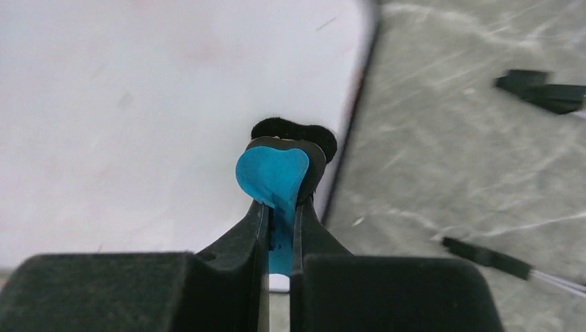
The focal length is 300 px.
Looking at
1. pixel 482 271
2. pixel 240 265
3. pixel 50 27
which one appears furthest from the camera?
pixel 482 271

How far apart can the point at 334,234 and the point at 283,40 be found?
171 mm

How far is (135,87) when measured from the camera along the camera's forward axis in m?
0.24

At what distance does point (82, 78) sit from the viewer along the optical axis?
0.24 metres

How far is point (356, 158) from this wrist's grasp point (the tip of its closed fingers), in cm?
12.6

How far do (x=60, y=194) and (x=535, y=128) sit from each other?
416 millimetres

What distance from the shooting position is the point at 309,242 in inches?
3.45

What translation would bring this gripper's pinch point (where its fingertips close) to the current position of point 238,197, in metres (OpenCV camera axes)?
(-0.045, 0.009, 0.101)

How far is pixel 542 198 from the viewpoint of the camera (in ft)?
0.91

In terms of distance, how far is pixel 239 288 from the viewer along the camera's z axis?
62 millimetres

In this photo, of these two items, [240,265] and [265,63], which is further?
[265,63]

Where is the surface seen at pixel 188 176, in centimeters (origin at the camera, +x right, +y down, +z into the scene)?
(-9.0, 1.0, 24.6)

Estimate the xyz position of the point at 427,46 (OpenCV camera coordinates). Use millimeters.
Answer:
(115, -105, 265)

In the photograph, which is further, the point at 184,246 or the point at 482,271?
the point at 482,271

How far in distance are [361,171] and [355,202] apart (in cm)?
2.7

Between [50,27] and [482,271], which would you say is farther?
[482,271]

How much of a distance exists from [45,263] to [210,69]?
0.23 m

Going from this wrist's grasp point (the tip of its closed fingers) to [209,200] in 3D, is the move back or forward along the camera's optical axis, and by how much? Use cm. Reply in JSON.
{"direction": "forward", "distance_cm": 9.9}

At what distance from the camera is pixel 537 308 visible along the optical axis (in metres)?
0.28

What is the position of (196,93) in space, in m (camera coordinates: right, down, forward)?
(-0.084, -0.059, 0.246)

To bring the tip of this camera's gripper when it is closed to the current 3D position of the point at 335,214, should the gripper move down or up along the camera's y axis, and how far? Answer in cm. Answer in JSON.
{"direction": "down", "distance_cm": 2.4}

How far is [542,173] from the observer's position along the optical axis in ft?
0.91

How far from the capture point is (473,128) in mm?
270

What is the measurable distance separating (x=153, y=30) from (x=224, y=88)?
74mm

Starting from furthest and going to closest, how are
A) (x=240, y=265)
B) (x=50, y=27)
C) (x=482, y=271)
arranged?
(x=482, y=271) → (x=50, y=27) → (x=240, y=265)

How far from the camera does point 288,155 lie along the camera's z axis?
11.8 centimetres
